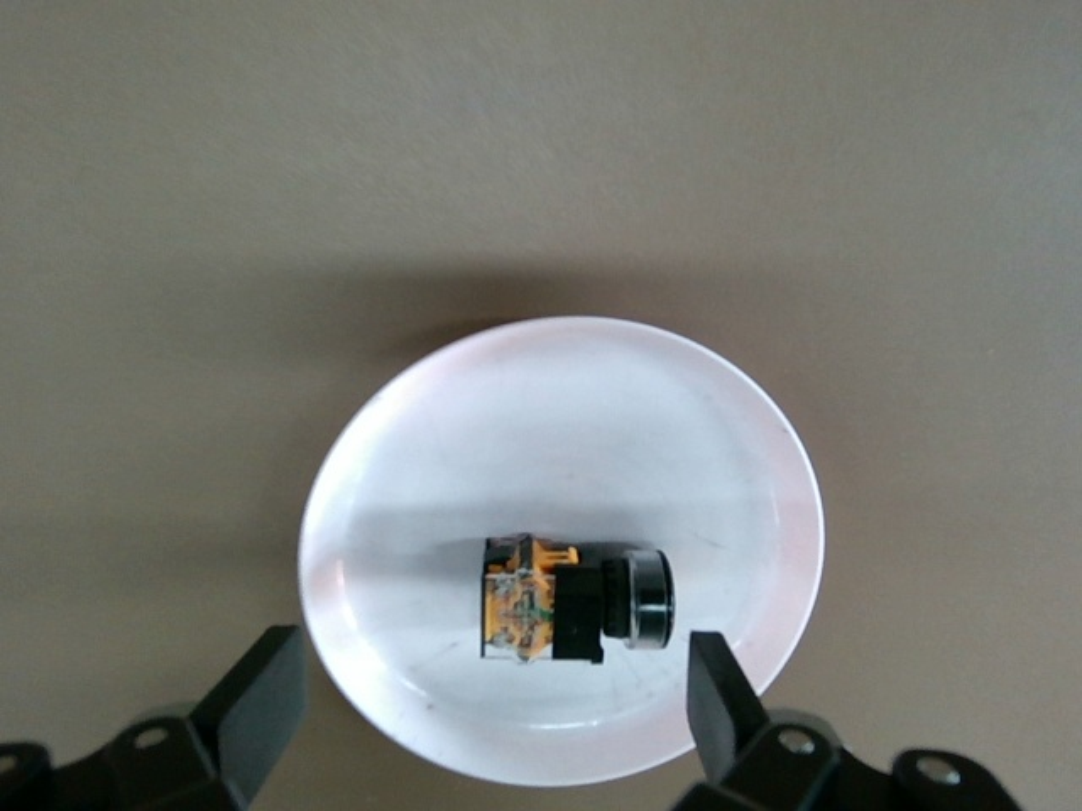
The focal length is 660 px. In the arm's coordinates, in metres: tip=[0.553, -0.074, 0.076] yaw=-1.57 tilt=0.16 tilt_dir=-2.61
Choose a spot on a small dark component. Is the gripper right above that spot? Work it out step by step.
Small dark component: at (553, 595)
Spot straight below the gripper: (497, 543)
Gap right in the image ~ 0.018 m
Gap up in the image ~ -0.012 m
Image right, in the arm's axes = (cos(yaw), sin(yaw)) = (cos(-1.57), sin(-1.57)) = (0.001, -1.000)
Image up, in the arm's axes = (-sin(yaw), cos(yaw)) = (1.000, 0.001)
Move = gap right * image right + gap up * image up = 0.018 * (0.001, -1.000) + (-0.012) * (1.000, 0.001) = (-0.012, -0.018) m
Goal = tip + move = (0.553, -0.074) + (-0.012, -0.018) = (0.541, -0.092) m
Distance to move = sqrt((-0.012)**2 + (-0.018)**2) = 0.022 m
Lined up (within 0.02 m)? 0.022 >= 0.02, so no
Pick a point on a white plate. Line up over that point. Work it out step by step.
White plate: at (565, 429)
Spot straight below the gripper: (497, 543)
Gap right in the image ~ 0.025 m
Gap up in the image ~ 0.035 m
Image right, in the arm's axes = (cos(yaw), sin(yaw)) = (cos(-1.57), sin(-1.57)) = (0.001, -1.000)
Image up, in the arm's axes = (-sin(yaw), cos(yaw)) = (1.000, 0.001)
Move = gap right * image right + gap up * image up = 0.025 * (0.001, -1.000) + 0.035 * (1.000, 0.001) = (0.035, -0.025) m
Goal = tip + move = (0.553, -0.074) + (0.035, -0.025) = (0.588, -0.099) m
Distance to move = sqrt(0.035**2 + (-0.025)**2) = 0.043 m
Lined up before moving (within 0.02 m)? 0.043 >= 0.02, so no
